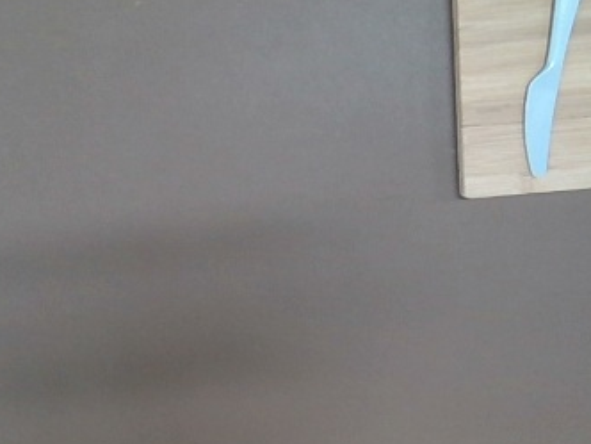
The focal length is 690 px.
The camera depth at the point at (61, 86) is 54.9 cm.
Between the point at (577, 380) and the point at (527, 386), the distance is 4.2 cm.
From where the picture was taken, the point at (191, 277) is about 56.6 cm away.
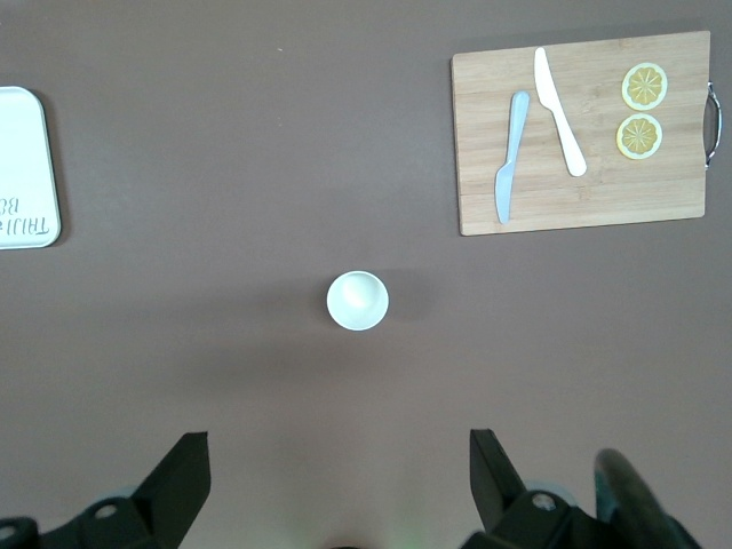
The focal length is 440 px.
The camera depth at the point at (39, 359) is 66.2 cm.
Between the point at (39, 359) and the point at (65, 324), the distance is 7.2 cm.
From where the picture was taken, the point at (288, 38) is about 59.0 cm away.
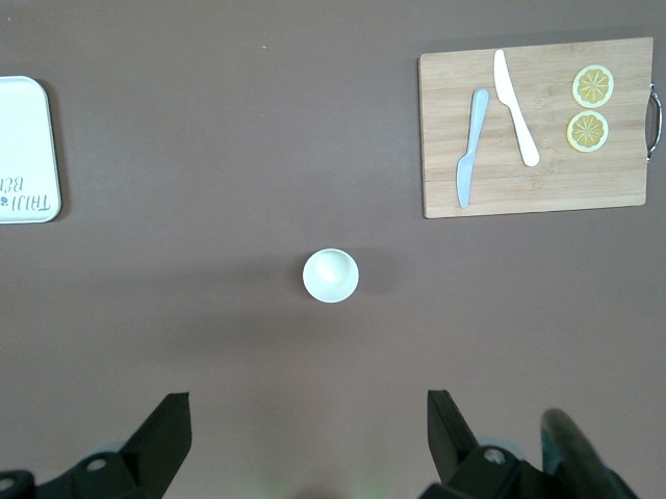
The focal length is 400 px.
The camera depth at the point at (423, 63) is 58.5 cm.
Between the point at (138, 49) and the point at (423, 63), the distance is 42.5 cm.
From where the picture was taken, the point at (415, 150) is about 60.8 cm away.
